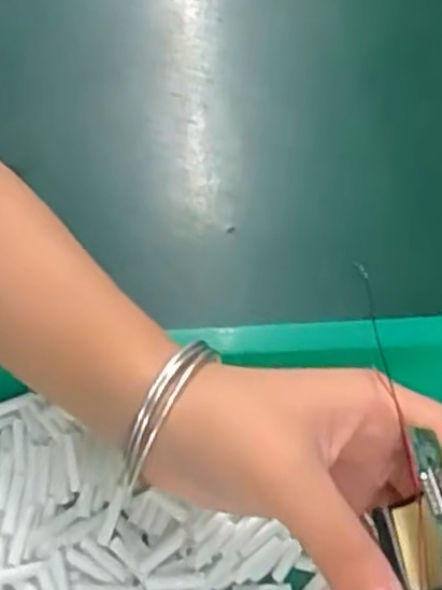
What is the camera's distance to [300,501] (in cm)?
23.2

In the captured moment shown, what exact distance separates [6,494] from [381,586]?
0.524 ft

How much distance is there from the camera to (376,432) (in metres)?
0.25

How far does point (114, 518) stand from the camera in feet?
1.04

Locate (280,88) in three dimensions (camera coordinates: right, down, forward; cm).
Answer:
(4.5, -15.6, 55.8)

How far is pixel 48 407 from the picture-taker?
0.33m

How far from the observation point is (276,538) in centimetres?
31.4

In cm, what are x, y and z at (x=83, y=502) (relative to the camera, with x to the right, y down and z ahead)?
(-5.6, 8.2, 32.0)

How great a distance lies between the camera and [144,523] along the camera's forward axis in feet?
1.04

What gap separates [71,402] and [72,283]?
0.04 meters

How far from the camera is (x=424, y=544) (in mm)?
249

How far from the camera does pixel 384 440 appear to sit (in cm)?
25.3

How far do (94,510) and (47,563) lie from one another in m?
0.03

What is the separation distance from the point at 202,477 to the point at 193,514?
0.07 metres

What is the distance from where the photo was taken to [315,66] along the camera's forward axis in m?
0.53

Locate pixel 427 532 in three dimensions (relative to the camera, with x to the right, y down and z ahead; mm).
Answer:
(63, 71, 249)
